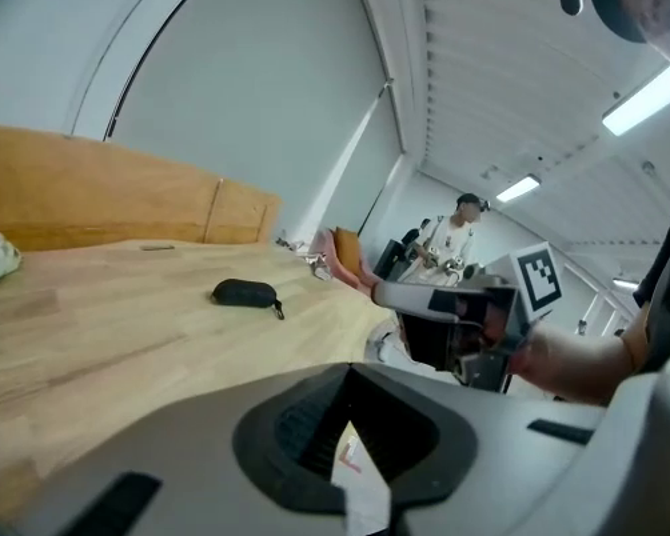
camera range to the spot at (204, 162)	77 cm
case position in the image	(244, 294)
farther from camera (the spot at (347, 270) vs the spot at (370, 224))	The spot at (370, 224)
